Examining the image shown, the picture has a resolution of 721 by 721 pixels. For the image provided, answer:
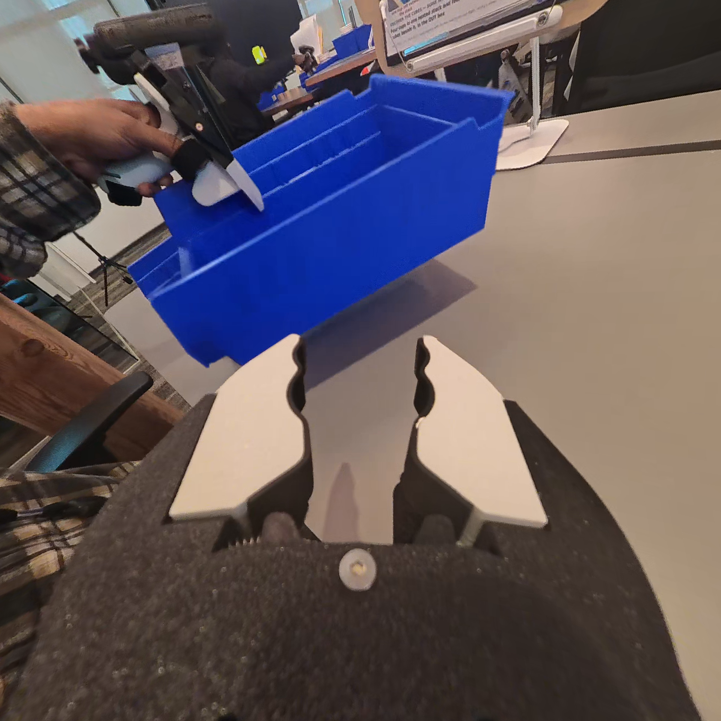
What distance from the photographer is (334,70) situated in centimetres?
180.1

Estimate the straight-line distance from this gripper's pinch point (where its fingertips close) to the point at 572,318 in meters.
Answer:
0.232

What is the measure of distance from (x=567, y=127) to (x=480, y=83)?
2181mm

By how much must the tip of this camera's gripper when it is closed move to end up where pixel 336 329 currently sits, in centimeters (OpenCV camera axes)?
(-3.0, -3.0, 23.5)

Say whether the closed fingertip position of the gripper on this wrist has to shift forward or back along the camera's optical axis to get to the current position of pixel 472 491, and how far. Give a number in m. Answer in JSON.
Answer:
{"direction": "back", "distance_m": 0.078}

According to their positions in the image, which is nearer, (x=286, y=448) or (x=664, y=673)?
(x=664, y=673)

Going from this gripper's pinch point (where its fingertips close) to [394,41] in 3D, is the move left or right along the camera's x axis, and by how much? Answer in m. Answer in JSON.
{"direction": "right", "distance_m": 0.054}

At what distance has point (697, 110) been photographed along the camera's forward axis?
40.7 centimetres

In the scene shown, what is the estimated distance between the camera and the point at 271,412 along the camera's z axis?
85 millimetres

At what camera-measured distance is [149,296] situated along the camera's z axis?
53.0cm

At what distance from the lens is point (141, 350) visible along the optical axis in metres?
0.521

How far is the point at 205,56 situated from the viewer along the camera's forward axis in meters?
0.305

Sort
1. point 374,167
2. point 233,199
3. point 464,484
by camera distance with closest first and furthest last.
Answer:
point 464,484
point 233,199
point 374,167

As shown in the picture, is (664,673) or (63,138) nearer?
(664,673)

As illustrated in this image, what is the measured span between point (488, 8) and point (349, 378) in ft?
1.700

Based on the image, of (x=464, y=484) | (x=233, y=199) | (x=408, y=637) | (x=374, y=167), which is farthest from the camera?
(x=374, y=167)

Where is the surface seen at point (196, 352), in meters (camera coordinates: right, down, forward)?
(-0.123, -0.006, 0.227)

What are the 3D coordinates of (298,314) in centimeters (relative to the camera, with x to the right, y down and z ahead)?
(-5.1, -3.8, 25.0)

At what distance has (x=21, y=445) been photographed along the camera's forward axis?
1.960 meters

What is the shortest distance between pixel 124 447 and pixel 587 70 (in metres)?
1.790

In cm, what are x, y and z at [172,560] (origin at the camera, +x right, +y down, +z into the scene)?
(-3.3, 3.5, 5.3)

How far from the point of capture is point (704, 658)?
0.448ft

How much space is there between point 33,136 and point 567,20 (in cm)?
57.7

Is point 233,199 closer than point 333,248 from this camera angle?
No

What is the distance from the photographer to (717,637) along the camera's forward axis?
0.457 ft

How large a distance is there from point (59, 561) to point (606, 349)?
1.482 ft

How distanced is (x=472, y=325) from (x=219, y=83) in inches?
96.55
